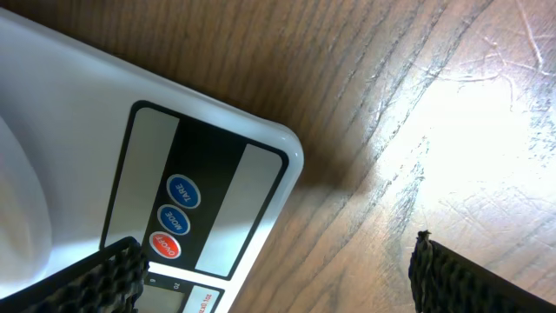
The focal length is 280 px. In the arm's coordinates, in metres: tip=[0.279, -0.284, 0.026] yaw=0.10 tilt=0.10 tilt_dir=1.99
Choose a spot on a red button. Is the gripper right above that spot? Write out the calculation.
Red button: pixel (165, 244)
Where the gripper would land: (279, 222)
Offset right in the picture ≈ -0.046 m
Offset up in the picture ≈ -0.009 m
Picture right, in the arm's axes = (cos(yaw), sin(yaw)) = (cos(0.10), sin(0.10)) = (0.995, 0.100)
Picture up, in the arm's axes = (-sin(yaw), cos(yaw)) = (-0.100, 0.995)
Move = offset right × picture right + offset up × picture up = -0.046 × (0.995, 0.100) + (-0.009) × (-0.100, 0.995) = (-0.045, -0.014) m
New position = tip + move = (0.279, -0.284) + (-0.045, -0.014) = (0.234, -0.298) m
Length of the move = √((-0.045)² + (-0.014)²) = 0.047 m
Lined up (within 0.02 m)? 0.047 ≥ 0.02, so no
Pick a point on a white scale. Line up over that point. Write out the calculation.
White scale: pixel (167, 169)
Where the gripper would land: (279, 222)
Offset right in the picture ≈ -0.040 m
Offset up in the picture ≈ 0.025 m
Picture right, in the arm's axes = (cos(yaw), sin(yaw)) = (cos(0.10), sin(0.10)) = (0.995, 0.100)
Picture up, in the arm's axes = (-sin(yaw), cos(yaw)) = (-0.100, 0.995)
Move = offset right × picture right + offset up × picture up = -0.040 × (0.995, 0.100) + 0.025 × (-0.100, 0.995) = (-0.042, 0.021) m
New position = tip + move = (0.279, -0.284) + (-0.042, 0.021) = (0.237, -0.263) m
Length of the move = √((-0.042)² + 0.021²) = 0.047 m
Lined up already (within 0.02 m)? 0.047 ≥ 0.02, so no
